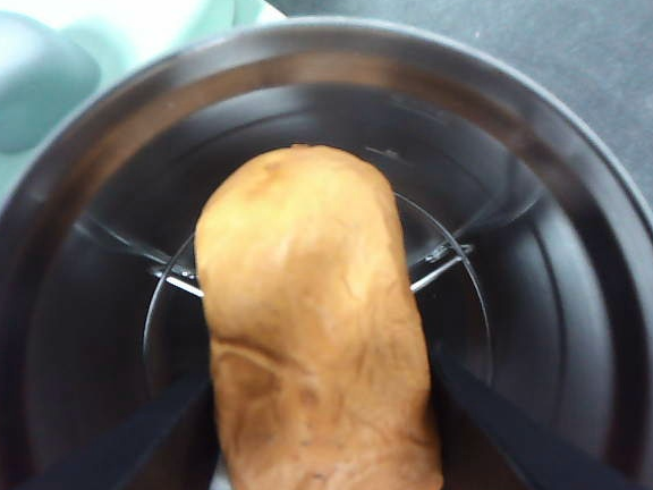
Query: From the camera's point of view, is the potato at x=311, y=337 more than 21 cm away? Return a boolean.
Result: false
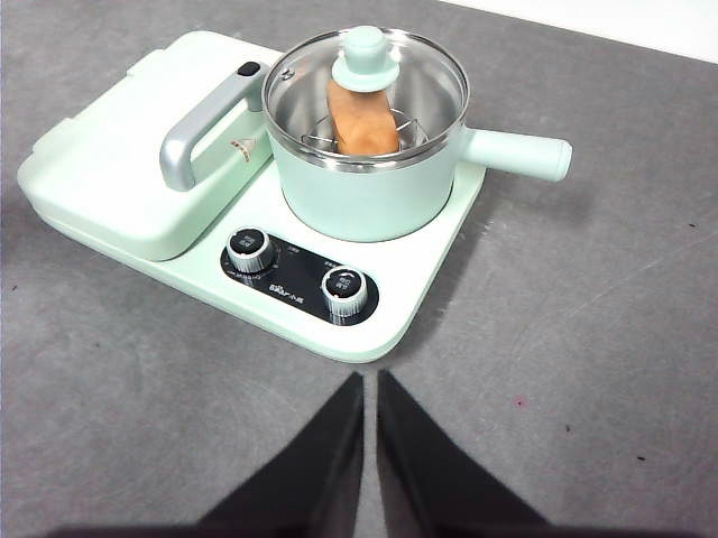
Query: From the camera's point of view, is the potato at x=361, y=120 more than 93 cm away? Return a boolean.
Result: false
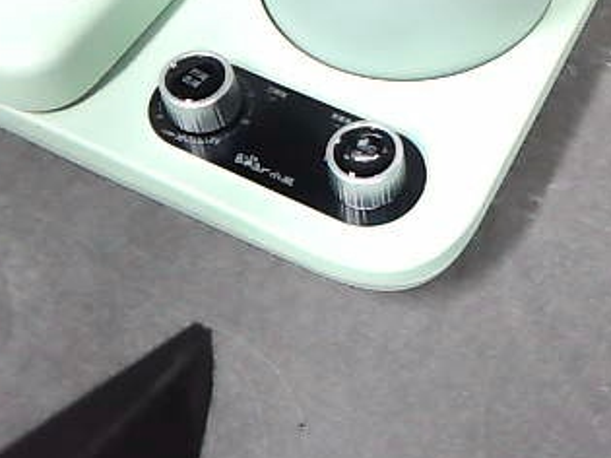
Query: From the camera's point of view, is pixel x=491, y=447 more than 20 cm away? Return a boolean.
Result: true
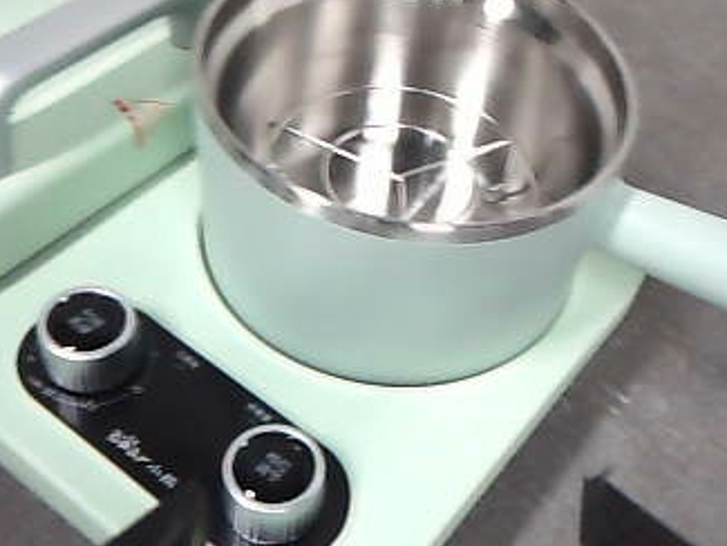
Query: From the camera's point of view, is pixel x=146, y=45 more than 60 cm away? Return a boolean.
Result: false
